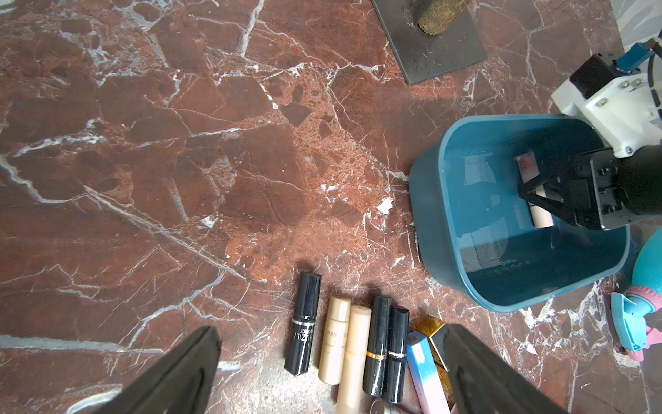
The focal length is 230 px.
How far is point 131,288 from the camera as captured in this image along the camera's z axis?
0.589 feet

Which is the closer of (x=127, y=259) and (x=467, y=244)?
(x=127, y=259)

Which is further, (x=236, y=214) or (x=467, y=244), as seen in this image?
(x=467, y=244)

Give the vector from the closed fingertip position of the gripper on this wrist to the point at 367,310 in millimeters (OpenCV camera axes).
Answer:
(35, 40, 119)

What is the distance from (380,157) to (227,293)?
19.6 centimetres

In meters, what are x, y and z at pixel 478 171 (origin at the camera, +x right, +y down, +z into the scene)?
(0.186, -0.040, 0.290)

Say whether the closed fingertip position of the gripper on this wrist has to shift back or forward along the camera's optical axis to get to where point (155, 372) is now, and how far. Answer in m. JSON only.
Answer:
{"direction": "back", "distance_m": 0.025}

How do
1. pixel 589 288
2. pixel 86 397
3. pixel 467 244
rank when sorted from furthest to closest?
1. pixel 589 288
2. pixel 467 244
3. pixel 86 397

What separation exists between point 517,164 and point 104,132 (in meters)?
0.452

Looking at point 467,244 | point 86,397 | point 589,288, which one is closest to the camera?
point 86,397

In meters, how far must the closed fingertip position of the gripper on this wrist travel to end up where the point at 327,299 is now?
0.131

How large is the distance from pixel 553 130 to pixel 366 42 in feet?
0.786

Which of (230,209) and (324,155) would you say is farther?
(324,155)

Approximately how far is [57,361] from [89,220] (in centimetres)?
9.3

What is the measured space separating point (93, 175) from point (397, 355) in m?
0.293

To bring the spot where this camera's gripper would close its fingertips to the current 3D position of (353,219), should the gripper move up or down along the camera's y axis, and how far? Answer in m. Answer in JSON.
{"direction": "up", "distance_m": 0.037}

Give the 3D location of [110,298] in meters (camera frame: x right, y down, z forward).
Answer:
(-0.166, 0.066, 0.175)

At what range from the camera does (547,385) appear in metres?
0.281

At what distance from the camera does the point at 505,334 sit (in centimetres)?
27.4

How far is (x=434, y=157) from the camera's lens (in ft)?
0.680

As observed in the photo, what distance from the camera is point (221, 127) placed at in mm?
214

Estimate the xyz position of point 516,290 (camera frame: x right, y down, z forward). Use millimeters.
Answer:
(181, 77, 224)

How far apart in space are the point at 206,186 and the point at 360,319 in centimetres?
17.7

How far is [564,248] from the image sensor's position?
29.6 centimetres

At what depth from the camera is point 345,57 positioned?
0.262 meters

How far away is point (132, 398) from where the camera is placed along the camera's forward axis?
0.200 feet

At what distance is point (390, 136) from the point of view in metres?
0.265
